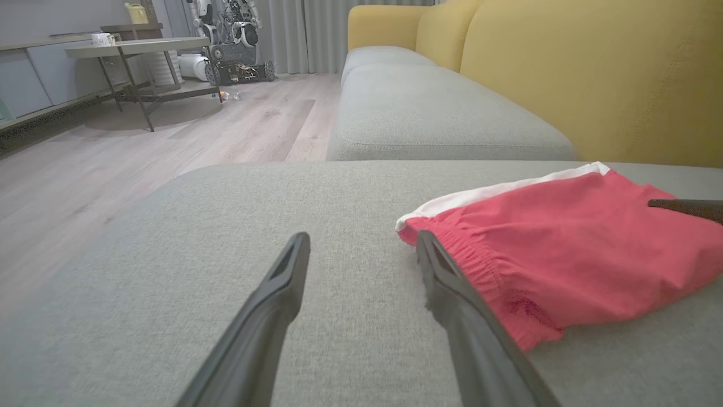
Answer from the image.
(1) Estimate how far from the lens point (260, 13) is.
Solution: It's roughly 2968 mm from the lens.
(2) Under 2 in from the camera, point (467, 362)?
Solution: No.
